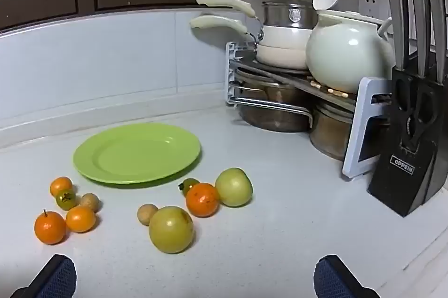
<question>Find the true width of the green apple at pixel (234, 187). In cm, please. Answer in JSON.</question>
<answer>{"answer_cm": 4.2}</answer>
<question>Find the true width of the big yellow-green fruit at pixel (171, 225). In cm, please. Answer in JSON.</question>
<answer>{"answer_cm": 4.8}</answer>
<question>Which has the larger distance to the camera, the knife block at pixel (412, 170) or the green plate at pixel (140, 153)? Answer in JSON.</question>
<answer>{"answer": "green plate"}</answer>
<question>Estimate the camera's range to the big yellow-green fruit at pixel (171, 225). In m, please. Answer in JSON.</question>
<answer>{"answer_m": 0.292}</answer>
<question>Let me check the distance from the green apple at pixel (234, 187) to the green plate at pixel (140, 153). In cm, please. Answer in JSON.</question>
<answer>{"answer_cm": 21.3}</answer>
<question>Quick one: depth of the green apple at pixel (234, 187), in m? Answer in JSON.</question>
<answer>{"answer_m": 0.354}</answer>
